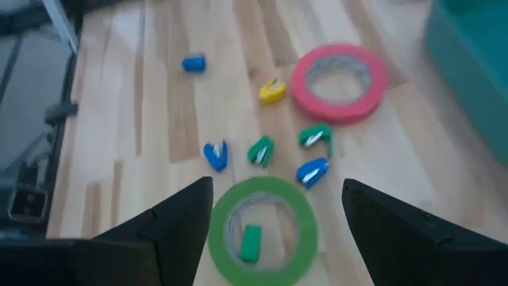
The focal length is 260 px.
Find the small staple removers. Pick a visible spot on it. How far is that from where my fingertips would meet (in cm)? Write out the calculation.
Where the fingertips would meet: at (279, 187), depth ≈ 10.9 cm
Small staple removers: at (215, 155), depth ≈ 33.4 cm
Forward = object depth - fingertip depth = 33.4 - 10.9 = 22.5 cm
Right of the fingertips ≈ -6.1 cm
Down from the fingertips ≈ -0.4 cm
Straight-line distance = √(forward² + right² + down²) = √(22.5² + (-6.1)² + (-0.4)²) = 23.3 cm
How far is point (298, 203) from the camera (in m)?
0.279
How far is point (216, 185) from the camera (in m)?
0.332
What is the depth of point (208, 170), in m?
0.344
